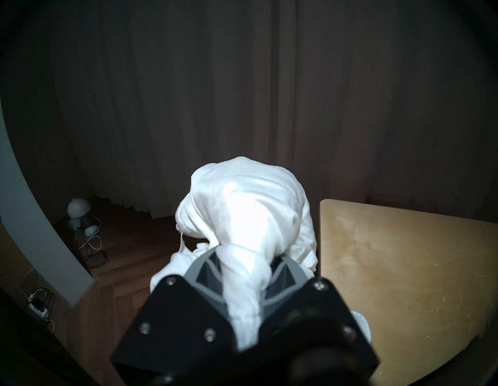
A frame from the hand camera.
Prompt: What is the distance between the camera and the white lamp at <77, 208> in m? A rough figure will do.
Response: Estimated at 1.13 meters.

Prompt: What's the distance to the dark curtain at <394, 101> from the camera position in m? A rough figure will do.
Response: 0.65 meters.

